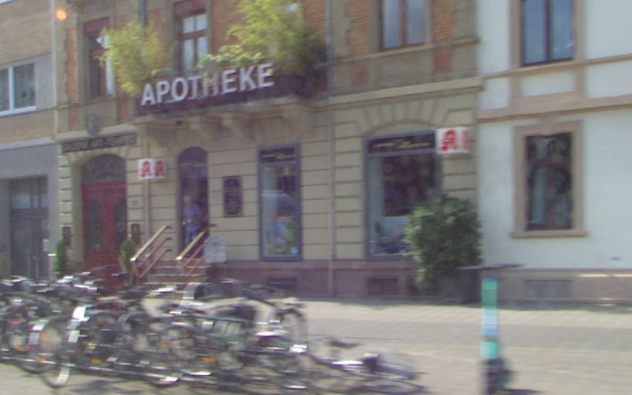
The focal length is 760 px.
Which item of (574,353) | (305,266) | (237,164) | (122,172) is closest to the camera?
(574,353)

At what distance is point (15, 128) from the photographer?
23989 mm

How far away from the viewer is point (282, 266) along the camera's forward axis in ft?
61.1

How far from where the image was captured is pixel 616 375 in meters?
8.45

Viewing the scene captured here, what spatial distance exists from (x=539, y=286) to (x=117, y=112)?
12.5m

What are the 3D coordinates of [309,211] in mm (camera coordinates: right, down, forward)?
(-149, 330, 18261)

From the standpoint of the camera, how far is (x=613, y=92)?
1501 centimetres

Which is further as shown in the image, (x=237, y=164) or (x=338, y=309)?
(x=237, y=164)

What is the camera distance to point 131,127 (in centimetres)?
2034

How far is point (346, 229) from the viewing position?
17.6m

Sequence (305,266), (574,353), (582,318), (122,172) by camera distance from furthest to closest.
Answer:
(122,172) → (305,266) → (582,318) → (574,353)

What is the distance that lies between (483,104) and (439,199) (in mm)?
2125

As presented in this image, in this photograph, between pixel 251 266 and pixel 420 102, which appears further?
pixel 251 266

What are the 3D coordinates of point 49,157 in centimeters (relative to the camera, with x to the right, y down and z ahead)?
(-809, -117, 2290)

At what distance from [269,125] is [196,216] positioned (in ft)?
11.0

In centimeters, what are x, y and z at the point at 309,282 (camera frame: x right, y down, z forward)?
(-15, 199, 1825)

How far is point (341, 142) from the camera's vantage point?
1787 cm

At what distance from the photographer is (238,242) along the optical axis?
63.8ft

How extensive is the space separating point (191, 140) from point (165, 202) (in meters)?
2.13

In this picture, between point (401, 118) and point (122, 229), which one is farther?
point (122, 229)

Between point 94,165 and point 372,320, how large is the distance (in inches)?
465

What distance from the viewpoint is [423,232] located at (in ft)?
51.5

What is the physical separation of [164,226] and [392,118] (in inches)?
289
